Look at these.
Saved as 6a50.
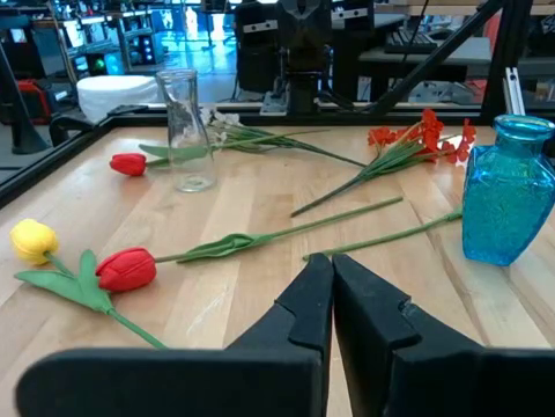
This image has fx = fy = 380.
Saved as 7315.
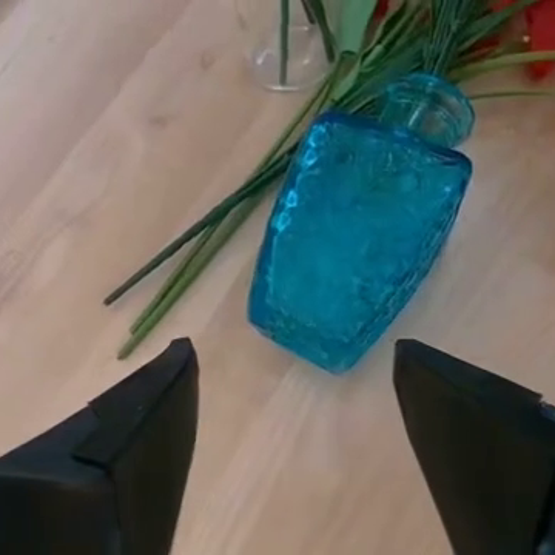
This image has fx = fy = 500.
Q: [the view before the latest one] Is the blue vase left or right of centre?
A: right
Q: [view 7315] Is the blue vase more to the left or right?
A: right
